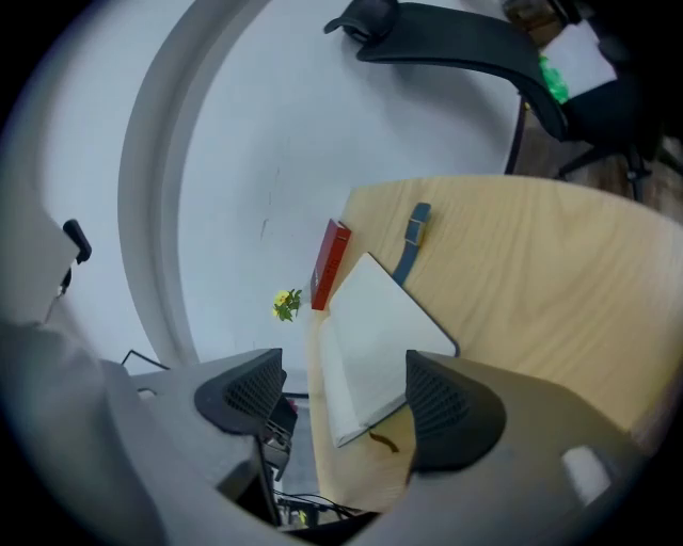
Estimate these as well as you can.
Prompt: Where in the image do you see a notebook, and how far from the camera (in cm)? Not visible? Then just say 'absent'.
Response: 374,341, 17 centimeters

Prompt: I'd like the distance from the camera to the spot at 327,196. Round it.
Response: 48 centimeters

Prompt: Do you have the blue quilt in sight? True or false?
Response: false

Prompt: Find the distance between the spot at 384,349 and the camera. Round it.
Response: 15 centimeters

